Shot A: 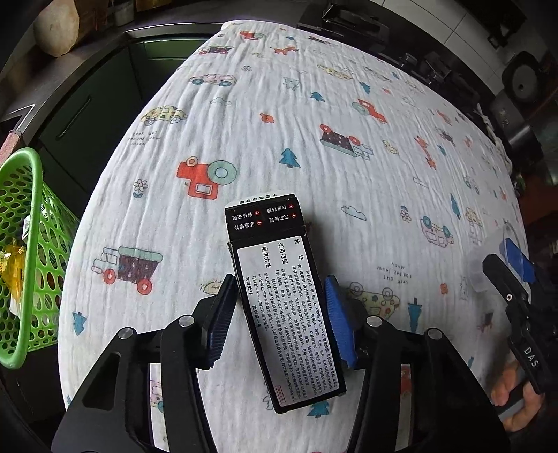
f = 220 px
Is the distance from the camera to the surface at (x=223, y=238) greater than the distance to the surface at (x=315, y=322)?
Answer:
Yes
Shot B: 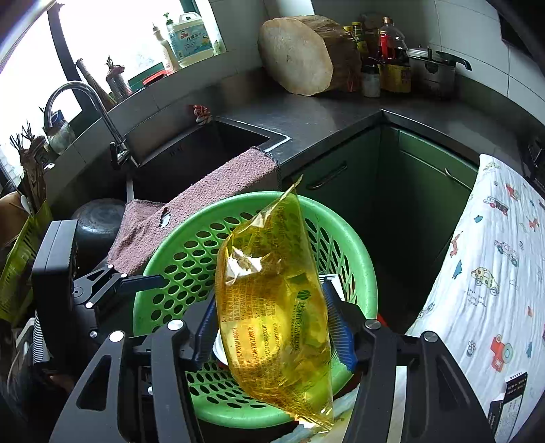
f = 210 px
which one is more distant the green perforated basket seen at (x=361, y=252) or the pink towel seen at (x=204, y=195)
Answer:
The pink towel
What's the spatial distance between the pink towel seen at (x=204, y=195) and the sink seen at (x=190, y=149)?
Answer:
380 mm
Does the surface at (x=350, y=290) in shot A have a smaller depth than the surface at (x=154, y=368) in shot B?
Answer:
No
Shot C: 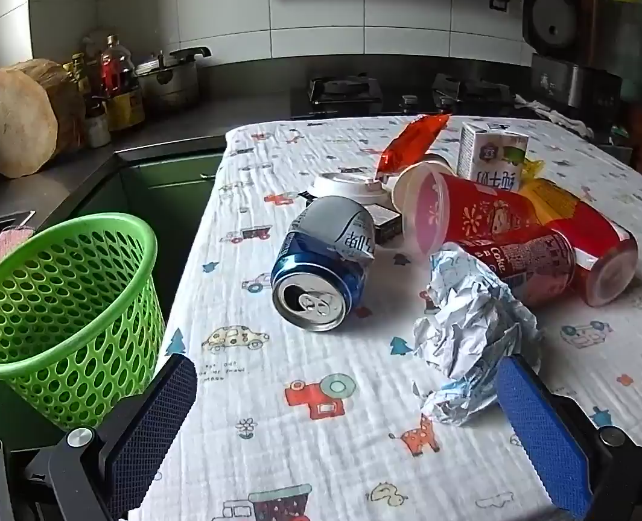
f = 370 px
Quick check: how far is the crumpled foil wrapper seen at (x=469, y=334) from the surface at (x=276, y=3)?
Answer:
1273 mm
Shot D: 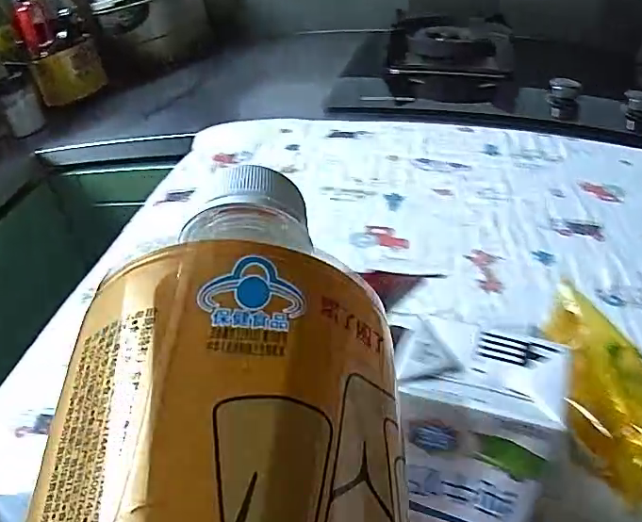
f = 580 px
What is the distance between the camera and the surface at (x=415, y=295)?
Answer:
401 mm
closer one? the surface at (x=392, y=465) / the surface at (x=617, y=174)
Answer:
The surface at (x=392, y=465)
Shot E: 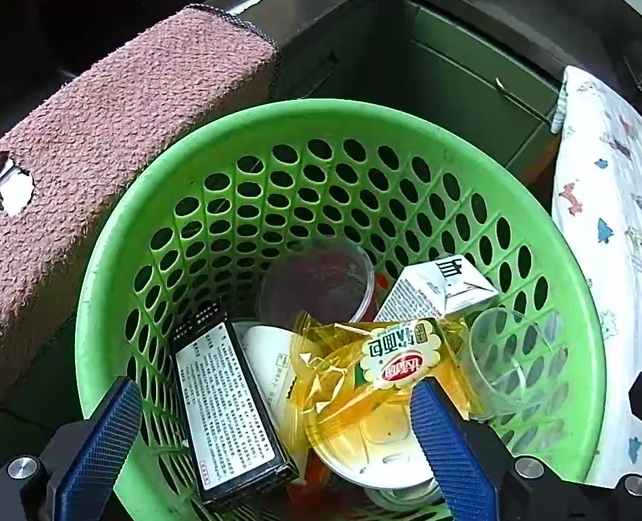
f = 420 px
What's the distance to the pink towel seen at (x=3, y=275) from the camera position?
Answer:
159 mm
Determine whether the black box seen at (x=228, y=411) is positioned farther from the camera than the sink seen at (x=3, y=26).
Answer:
No
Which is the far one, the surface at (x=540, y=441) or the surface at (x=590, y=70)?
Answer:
The surface at (x=590, y=70)
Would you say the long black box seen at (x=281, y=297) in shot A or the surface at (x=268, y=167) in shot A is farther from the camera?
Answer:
The surface at (x=268, y=167) in shot A
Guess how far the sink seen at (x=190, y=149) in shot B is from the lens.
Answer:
624 mm
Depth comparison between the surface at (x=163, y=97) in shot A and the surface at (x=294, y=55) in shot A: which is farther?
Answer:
The surface at (x=294, y=55) in shot A
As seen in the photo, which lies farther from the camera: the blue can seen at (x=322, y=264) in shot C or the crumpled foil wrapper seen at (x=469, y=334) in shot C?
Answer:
The blue can
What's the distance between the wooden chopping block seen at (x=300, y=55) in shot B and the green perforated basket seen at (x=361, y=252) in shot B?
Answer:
609 mm
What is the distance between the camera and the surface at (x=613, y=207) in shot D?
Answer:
481 mm
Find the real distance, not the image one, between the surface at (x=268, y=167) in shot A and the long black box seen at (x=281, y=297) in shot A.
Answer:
97 mm
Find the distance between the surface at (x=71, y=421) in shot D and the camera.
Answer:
89 mm
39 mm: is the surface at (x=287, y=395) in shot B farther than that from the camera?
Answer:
Yes
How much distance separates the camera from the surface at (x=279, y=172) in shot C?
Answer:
532 mm
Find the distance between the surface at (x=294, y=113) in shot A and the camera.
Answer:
187 mm
